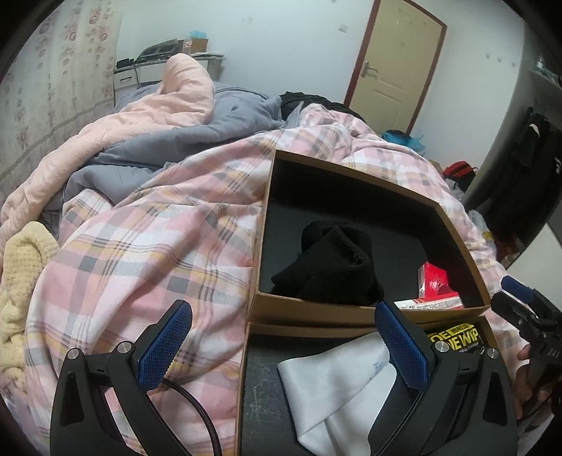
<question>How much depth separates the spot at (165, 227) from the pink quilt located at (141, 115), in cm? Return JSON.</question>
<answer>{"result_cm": 13.8}</answer>
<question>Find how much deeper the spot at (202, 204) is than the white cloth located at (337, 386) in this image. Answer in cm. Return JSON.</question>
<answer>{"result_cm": 7.5}</answer>
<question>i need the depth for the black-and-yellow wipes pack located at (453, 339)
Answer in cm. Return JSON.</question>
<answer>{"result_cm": 15.0}</answer>
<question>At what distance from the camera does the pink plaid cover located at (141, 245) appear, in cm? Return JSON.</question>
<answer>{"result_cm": 14.4}</answer>
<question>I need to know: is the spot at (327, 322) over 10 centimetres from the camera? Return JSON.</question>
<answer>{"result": true}</answer>
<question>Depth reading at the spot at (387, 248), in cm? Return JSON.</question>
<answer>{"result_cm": 32.1}</answer>
